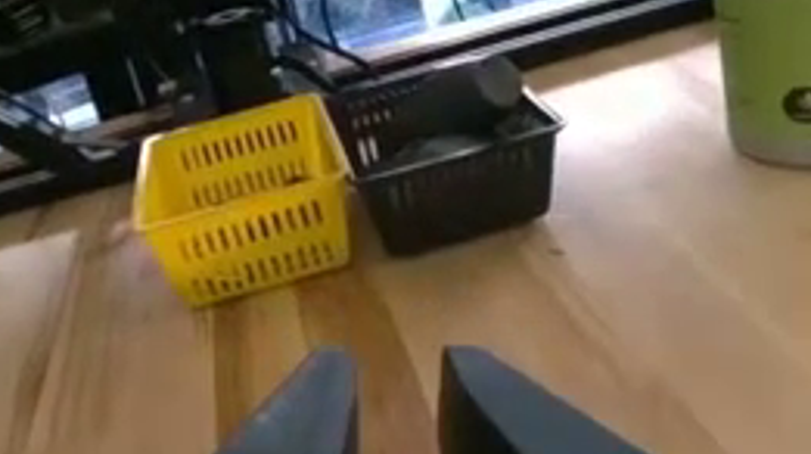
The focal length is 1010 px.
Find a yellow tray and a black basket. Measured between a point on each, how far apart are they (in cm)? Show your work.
Yellow tray: pixel (265, 144), depth ~ 62.8 cm
Black basket: pixel (470, 194), depth ~ 51.2 cm
Difference across the image ~ 11.5 cm
Depth difference = 62.8 - 51.2 = 11.6 cm
Distance = sqrt(difference across the image**2 + depth difference**2) = sqrt(11.5**2 + 11.6**2) = 16.3 cm
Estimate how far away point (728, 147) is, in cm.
55.2
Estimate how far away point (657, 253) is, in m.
0.470
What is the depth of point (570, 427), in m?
0.083
